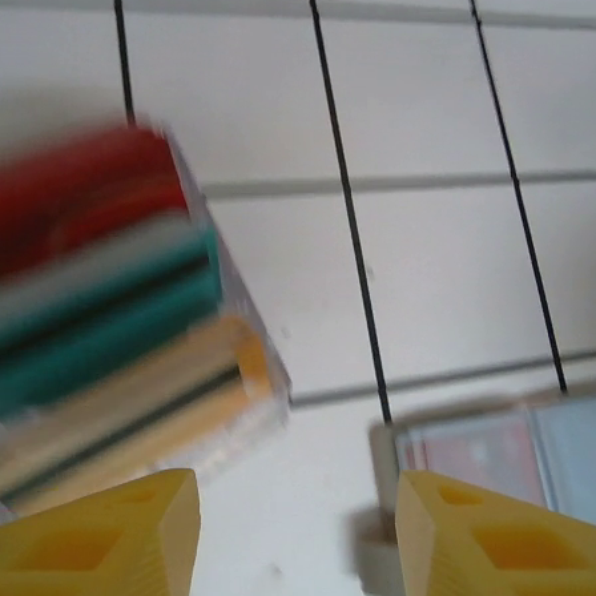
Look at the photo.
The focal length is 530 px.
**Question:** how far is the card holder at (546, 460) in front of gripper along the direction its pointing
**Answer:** Around 4.8 inches forward.

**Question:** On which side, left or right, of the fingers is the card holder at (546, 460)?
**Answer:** Going by the photo, right.

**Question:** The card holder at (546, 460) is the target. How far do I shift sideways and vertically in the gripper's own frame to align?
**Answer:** The gripper should go 4.7 inches right and 4.2 inches down.

